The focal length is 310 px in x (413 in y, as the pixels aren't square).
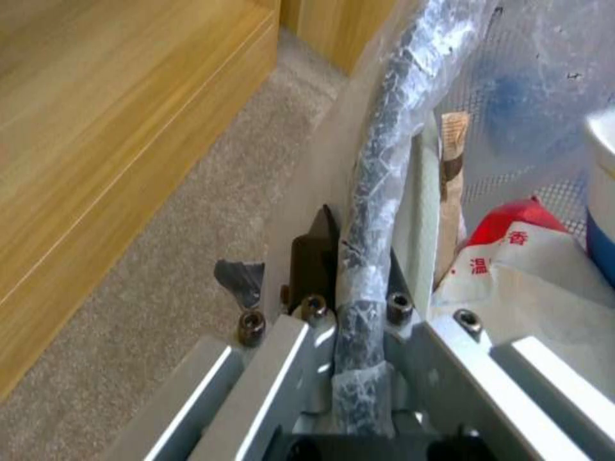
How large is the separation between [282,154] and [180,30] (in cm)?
18.9

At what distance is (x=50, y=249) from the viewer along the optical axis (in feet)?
0.951

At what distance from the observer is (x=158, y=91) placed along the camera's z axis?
14.85 inches

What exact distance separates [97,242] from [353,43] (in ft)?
1.523

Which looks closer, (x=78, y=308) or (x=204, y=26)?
(x=78, y=308)

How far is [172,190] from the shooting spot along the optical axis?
42.6 centimetres

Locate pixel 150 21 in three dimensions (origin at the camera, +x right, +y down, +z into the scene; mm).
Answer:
(-210, -215, 419)

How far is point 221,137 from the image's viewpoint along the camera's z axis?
47.8cm

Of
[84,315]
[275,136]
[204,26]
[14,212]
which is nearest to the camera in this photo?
[14,212]

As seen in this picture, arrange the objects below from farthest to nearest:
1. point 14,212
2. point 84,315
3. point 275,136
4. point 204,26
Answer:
point 275,136, point 204,26, point 84,315, point 14,212

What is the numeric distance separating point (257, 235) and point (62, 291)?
0.220 meters

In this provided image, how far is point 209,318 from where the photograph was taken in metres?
0.379

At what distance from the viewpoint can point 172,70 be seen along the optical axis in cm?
39.3

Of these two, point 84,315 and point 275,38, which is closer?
point 84,315

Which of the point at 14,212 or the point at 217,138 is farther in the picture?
the point at 217,138

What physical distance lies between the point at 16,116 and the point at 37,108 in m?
0.019

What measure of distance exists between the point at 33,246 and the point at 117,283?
9.7cm

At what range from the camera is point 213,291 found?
15.41 inches

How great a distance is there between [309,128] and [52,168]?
1.121 feet

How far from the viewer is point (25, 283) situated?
28.1 cm

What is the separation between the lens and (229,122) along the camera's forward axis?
491mm

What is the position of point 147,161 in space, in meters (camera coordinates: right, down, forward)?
(-0.184, -0.062, 0.359)

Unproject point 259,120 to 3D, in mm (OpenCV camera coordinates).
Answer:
(-75, -136, 504)
